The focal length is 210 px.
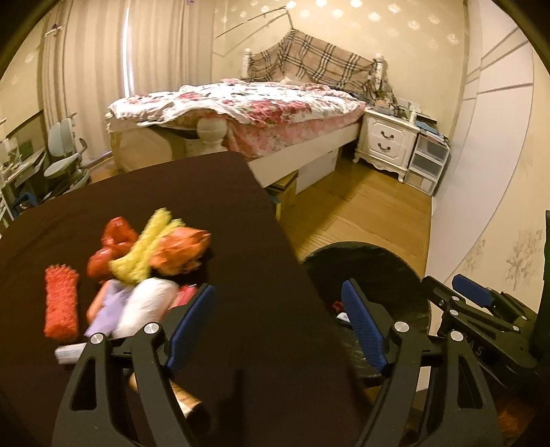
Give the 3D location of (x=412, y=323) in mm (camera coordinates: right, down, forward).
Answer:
(254, 171, 306)

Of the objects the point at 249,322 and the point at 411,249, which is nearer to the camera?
the point at 249,322

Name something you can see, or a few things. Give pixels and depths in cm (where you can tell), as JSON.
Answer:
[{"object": "orange-red foam sleeve", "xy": [61, 305]}, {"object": "bin", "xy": [378, 250], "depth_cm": 39.8}, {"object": "grey chair", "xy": [65, 154]}, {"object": "white nightstand", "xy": [388, 144], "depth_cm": 158.3}, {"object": "red wrapper", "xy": [113, 240], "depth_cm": 17.7}, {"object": "orange bag", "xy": [182, 250], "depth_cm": 16.7}]

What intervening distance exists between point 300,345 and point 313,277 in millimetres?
252

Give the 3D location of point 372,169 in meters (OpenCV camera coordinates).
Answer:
(0.924, -0.596, 1.823)

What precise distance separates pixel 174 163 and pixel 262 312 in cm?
35.3

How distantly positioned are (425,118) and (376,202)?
1105 millimetres

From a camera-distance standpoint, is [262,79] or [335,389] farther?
[262,79]

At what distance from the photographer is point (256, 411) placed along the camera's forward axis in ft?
0.348

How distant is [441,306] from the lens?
0.387 feet

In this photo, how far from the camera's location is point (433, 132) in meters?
1.340

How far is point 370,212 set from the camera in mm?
1307

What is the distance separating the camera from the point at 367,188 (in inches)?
60.64

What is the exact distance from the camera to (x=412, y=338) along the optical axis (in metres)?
0.060

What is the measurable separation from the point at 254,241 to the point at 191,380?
0.153 m

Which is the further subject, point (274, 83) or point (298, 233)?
point (274, 83)

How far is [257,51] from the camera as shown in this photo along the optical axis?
210.6 cm

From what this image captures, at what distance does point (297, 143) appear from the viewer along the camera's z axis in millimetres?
1010
